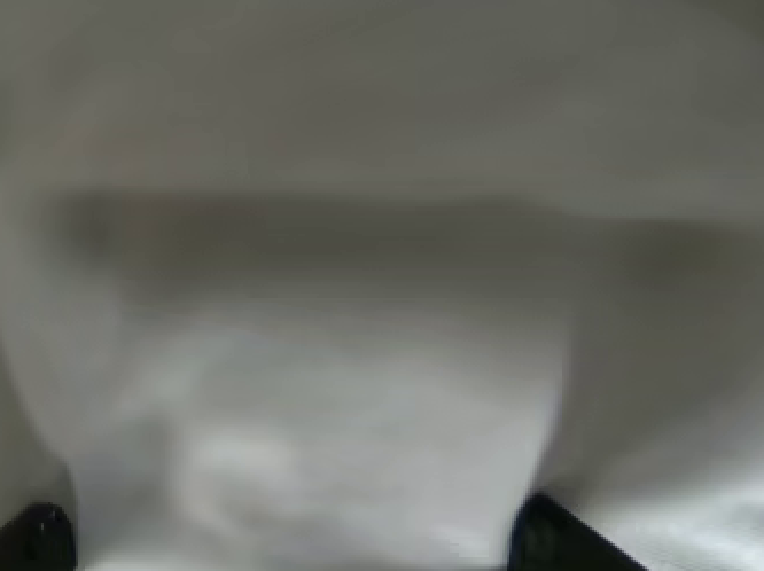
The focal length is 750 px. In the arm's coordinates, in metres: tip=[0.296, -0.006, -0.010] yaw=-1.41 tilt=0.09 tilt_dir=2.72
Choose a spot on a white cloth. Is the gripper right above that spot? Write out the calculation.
White cloth: pixel (264, 207)
Where the gripper would land: (270, 509)
Gap right in the picture ≈ -0.001 m
Gap up in the picture ≈ 0.044 m
Picture right, in the arm's axes = (cos(yaw), sin(yaw)) = (cos(-1.41), sin(-1.41)) = (0.160, -0.987)
Picture up, in the arm's axes = (-sin(yaw), cos(yaw)) = (0.987, 0.160)
Move = gap right × picture right + gap up × picture up = -0.001 × (0.160, -0.987) + 0.044 × (0.987, 0.160) = (0.043, 0.008) m
New position = tip + move = (0.296, -0.006) + (0.043, 0.008) = (0.339, 0.002) m
Length of the move = √(0.043² + 0.008²) = 0.044 m
Lined up (within 0.02 m)? 0.044 ≥ 0.02, so no
